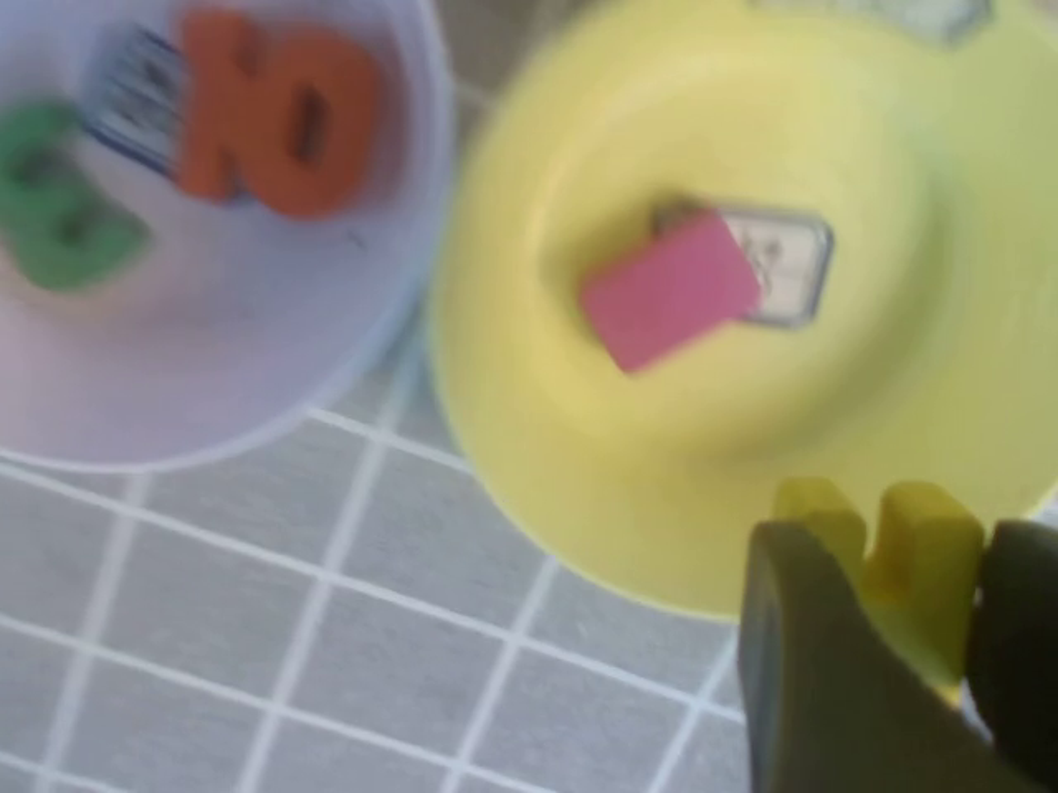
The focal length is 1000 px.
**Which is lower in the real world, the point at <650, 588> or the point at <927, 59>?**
point at <927, 59>

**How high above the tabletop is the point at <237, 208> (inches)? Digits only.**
0.0

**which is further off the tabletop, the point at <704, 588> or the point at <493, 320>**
point at <704, 588>

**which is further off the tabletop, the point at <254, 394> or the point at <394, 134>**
point at <254, 394>

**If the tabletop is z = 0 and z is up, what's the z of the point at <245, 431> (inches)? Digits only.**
1.7

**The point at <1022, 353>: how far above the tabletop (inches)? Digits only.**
1.0

